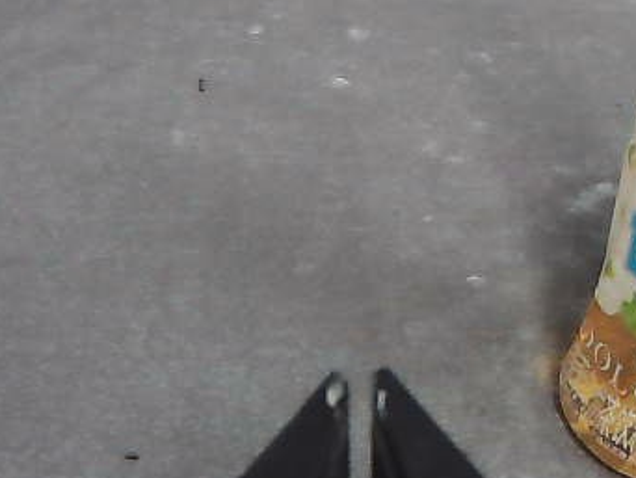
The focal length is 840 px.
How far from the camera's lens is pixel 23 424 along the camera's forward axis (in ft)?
0.87

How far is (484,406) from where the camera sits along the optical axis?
28.0 centimetres

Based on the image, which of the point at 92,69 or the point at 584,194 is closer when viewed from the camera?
the point at 584,194

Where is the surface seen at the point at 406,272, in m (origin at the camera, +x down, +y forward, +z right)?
(0.013, 0.335, 0.035)

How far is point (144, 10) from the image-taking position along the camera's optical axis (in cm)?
53.9

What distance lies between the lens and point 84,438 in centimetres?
26.3

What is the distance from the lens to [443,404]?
280mm

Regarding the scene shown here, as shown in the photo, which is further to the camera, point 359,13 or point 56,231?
point 359,13

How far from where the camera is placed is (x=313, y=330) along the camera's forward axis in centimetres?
30.6

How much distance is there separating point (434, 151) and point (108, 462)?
8.85 inches

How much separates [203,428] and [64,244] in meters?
0.11

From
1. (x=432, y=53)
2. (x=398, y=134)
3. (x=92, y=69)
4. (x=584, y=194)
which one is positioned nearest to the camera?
(x=584, y=194)

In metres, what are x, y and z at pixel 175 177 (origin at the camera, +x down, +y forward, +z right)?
(-0.028, 0.382, -0.064)

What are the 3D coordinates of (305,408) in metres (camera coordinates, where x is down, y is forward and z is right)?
(0.022, 0.110, -0.001)

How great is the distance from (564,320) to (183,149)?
0.632 ft

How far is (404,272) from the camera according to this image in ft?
1.10

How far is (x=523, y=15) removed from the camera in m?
0.57

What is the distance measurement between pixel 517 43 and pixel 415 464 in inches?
18.77

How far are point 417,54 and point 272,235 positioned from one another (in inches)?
8.15

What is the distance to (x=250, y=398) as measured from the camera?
0.28 metres

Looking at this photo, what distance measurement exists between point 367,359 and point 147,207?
0.12m

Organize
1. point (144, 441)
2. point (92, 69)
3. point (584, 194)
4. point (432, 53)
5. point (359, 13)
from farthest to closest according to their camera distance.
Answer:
point (359, 13)
point (432, 53)
point (92, 69)
point (584, 194)
point (144, 441)

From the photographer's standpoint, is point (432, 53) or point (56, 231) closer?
point (56, 231)
